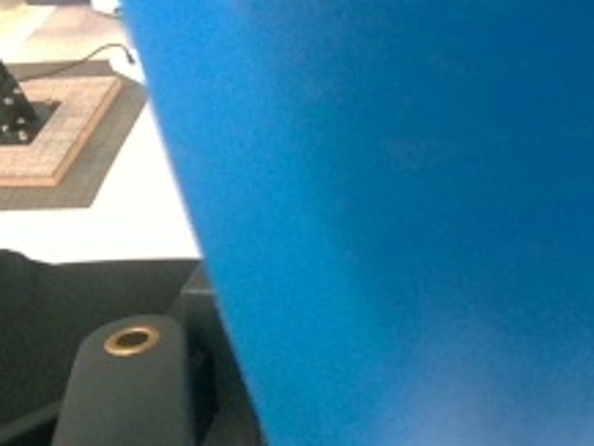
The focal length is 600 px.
the blue bottle seen at (502, 143) range from camera:
3.7 cm
distant one of the point at (307, 414), the point at (26, 116):
the point at (26, 116)
measured depth of the point at (127, 116):
188.0 cm
lens-to-point at (140, 149) distance:
173.7 cm
